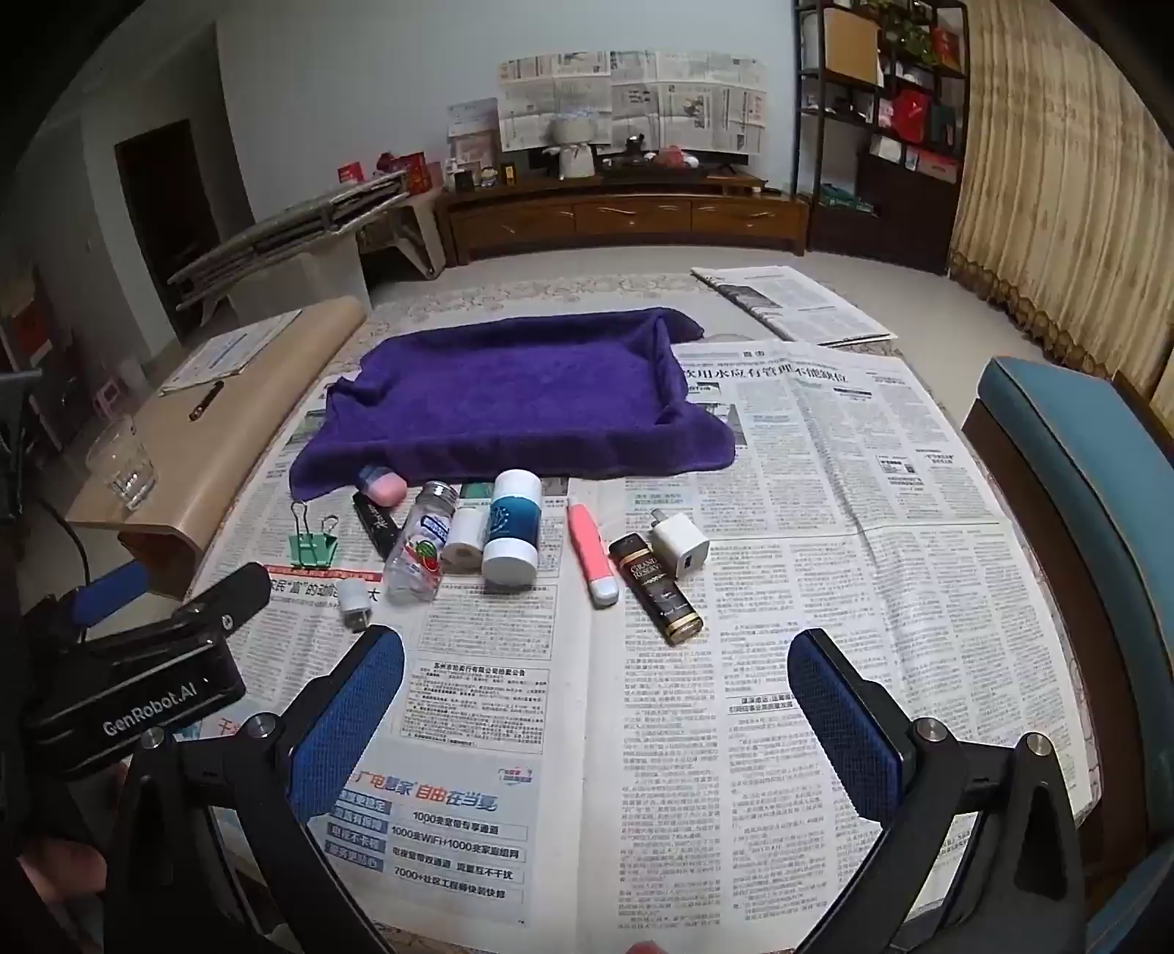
object width the white charger near (682, 548): 1.2 inches
est. length of the white charger near (682, 548): 1.9 inches
estimated depth of the black lighter near (642, 568): 11.1 inches
